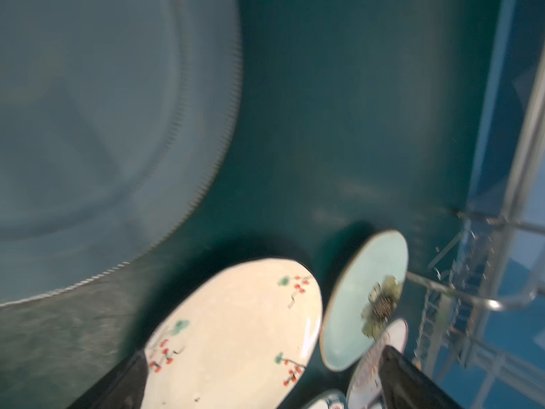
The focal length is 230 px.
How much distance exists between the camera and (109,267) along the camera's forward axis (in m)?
0.123

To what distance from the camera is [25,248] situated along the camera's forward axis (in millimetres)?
109

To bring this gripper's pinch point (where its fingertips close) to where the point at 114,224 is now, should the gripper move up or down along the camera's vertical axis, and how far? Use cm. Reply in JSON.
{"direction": "up", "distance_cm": 4.8}

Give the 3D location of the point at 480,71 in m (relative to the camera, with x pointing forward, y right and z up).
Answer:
(0.389, 0.318, 0.189)

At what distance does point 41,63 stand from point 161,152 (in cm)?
5.9

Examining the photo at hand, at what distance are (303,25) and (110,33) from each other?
0.130 meters

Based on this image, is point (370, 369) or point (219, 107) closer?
point (219, 107)

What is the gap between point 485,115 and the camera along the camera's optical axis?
45.1cm

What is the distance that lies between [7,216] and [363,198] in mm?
295

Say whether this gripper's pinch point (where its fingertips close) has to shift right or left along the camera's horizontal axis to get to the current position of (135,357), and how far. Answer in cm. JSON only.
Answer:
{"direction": "left", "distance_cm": 4.7}

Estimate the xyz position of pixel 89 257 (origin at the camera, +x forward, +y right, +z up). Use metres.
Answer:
(0.121, -0.102, -0.028)

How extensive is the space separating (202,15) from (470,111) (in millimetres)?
458

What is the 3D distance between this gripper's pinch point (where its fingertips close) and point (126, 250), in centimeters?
9.6

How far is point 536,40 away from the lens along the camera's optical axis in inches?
14.91

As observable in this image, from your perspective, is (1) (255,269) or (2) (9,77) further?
(1) (255,269)

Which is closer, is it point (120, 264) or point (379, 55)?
point (120, 264)

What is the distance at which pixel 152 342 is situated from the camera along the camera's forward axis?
0.454 ft

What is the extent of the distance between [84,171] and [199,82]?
80mm

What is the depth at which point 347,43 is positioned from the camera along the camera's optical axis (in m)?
0.214

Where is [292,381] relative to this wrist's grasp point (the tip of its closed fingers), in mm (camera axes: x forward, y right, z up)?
(162, 28, -133)

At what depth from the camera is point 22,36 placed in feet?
0.333

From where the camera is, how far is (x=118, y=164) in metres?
0.128

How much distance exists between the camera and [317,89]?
0.205 meters

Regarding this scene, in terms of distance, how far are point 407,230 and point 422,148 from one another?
11.9 cm

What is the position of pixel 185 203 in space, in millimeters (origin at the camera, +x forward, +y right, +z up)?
(147, -57, 0)

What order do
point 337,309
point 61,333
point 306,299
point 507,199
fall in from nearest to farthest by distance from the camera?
point 61,333 < point 306,299 < point 337,309 < point 507,199

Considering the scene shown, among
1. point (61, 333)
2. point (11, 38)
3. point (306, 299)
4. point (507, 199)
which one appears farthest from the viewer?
point (507, 199)
